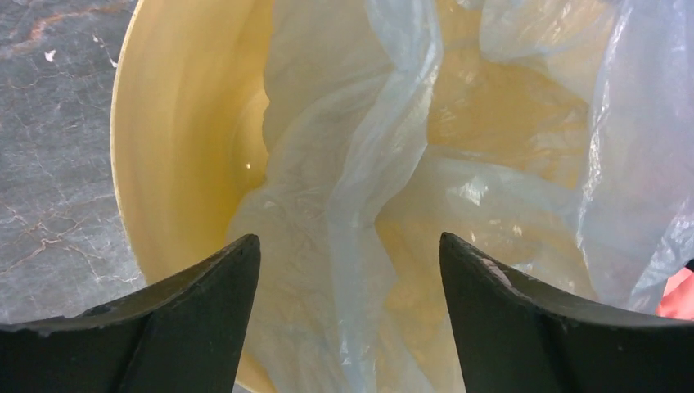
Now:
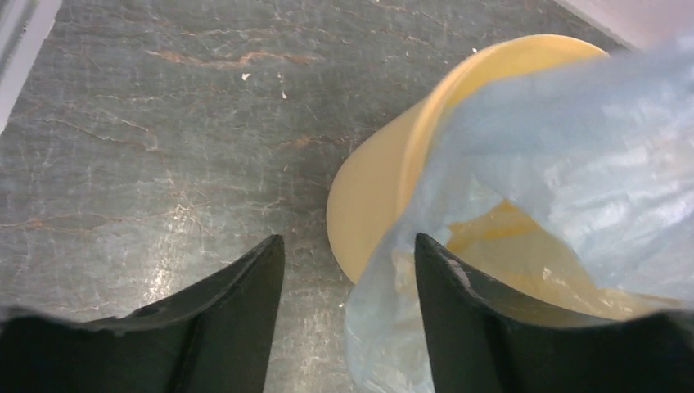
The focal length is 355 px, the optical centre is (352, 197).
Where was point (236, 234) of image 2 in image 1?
[129, 246]
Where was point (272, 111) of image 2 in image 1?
[107, 89]
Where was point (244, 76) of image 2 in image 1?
[48, 56]
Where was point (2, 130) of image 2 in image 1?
out of view
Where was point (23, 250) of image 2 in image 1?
out of view
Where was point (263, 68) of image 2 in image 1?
[70, 36]
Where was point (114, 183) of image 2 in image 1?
out of view
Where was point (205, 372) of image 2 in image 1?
on the gripper
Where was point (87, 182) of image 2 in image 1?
out of view
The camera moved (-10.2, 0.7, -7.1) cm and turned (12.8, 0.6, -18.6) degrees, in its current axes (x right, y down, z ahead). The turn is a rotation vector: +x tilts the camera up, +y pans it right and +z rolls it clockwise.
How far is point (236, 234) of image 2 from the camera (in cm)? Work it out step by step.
Match in image 1: (129, 246)
Lens distortion: small
With the camera's turn undone = (129, 246) rotated by (-12.8, -0.6, 18.6) degrees = (99, 250)
Parallax in x = 99 - 236 = -137 px
Pixels from centre = 99 - 352 = -253 px
Depth = (focal length * move right - pixels from centre * move ahead) / parallax = (355 * (-10.2) - (-253) * (-7.1)) / (-137) = (-3621 - 1796.3) / (-137) = -5417.3 / (-137) = 39.5 cm
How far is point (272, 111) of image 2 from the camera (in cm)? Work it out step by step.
Match in image 1: (107, 89)
Lens distortion: small
With the camera's turn undone = (107, 89) rotated by (-12.8, -0.6, 18.6) degrees = (150, 102)
Parallax in x = 150 - 272 = -122 px
Pixels from centre = 150 - 352 = -202 px
Depth = (focal length * move right - pixels from centre * move ahead) / parallax = (355 * (-10.2) - (-202) * (-7.1)) / (-122) = (-3621 - 1434.2) / (-122) = -5055.2 / (-122) = 41.4 cm
